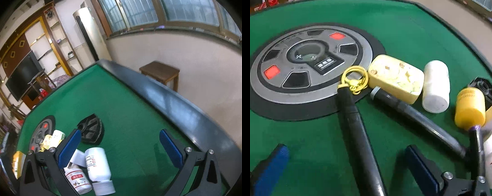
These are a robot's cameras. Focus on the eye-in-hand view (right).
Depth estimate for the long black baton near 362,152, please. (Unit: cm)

9.9 cm

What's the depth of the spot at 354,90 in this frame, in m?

0.149 m

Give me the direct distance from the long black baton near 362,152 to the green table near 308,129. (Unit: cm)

5.9 cm

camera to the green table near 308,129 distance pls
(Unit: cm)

12.0 cm

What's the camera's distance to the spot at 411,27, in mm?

302 mm

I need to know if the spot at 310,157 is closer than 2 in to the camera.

No

